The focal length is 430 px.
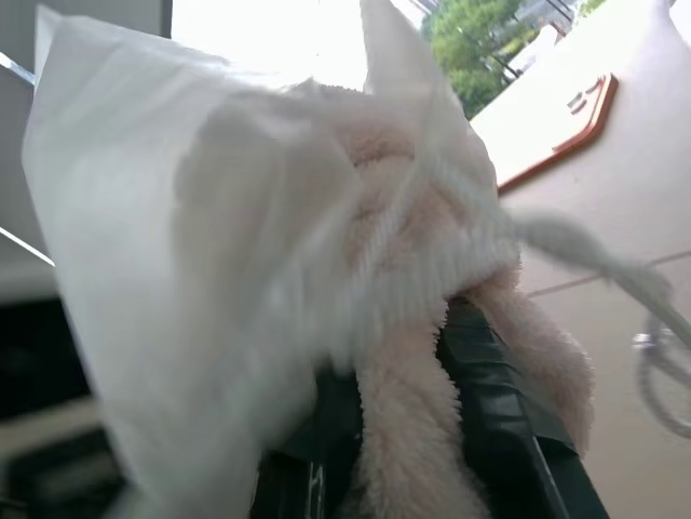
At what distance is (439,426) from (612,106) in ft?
1.69

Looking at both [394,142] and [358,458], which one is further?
[394,142]

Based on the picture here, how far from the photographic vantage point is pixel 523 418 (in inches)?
2.32

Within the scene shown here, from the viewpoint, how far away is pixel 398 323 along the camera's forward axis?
0.225 feet

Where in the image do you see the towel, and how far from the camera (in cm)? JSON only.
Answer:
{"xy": [417, 325], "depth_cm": 6.9}

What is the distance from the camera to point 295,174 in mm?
88

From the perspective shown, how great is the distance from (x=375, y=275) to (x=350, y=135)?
34 mm

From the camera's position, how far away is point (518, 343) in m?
0.08

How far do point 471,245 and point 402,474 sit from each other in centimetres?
4.0

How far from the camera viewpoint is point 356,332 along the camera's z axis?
0.07m

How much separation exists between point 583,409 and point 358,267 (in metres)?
0.06

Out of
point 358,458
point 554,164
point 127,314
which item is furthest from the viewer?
point 554,164

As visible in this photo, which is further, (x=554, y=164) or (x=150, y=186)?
(x=554, y=164)

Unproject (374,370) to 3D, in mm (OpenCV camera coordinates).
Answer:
(5, 17, 65)

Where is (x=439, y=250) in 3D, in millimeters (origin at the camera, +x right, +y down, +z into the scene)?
(18, -2, 75)

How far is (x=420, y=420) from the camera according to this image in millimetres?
61

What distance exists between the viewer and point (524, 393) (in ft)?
0.20

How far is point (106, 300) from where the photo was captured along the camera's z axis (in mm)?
127

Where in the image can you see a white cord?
(587, 253)
